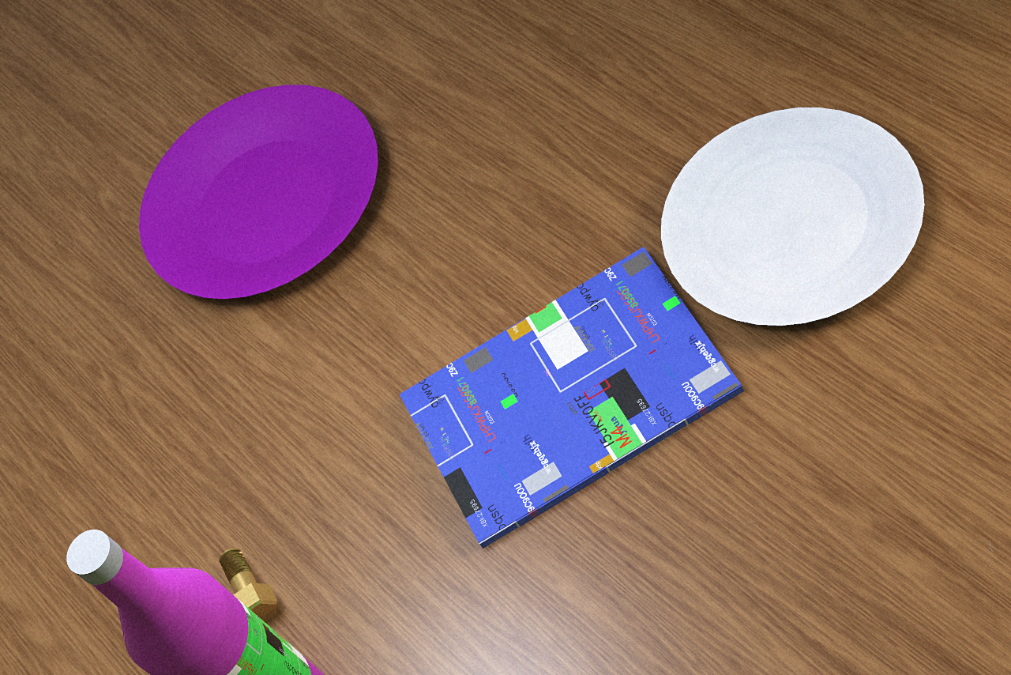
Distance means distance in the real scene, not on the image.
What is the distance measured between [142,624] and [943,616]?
21.48 inches

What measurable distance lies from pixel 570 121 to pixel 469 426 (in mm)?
315

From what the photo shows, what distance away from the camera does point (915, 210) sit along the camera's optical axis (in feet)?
4.303

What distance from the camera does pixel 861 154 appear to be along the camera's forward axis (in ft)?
4.467

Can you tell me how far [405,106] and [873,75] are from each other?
0.433 meters

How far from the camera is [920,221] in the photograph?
51.35 inches

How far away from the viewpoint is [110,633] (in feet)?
4.466

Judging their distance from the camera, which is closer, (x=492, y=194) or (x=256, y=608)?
(x=256, y=608)

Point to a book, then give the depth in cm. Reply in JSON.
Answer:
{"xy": [568, 396], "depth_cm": 133.0}

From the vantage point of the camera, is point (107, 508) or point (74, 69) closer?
point (107, 508)

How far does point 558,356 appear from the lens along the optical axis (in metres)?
1.353

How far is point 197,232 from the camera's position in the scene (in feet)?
5.100

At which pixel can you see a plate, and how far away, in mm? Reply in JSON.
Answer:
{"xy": [258, 191], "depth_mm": 1558}

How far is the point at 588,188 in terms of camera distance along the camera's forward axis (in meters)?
1.445

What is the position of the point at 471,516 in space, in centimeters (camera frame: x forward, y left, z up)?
(130.1, 2.7, -14.0)

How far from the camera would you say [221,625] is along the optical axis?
1111mm

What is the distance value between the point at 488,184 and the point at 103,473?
422 mm

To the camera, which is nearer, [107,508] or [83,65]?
[107,508]

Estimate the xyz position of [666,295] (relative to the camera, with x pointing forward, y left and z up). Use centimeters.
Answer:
(135.1, -13.1, 3.4)
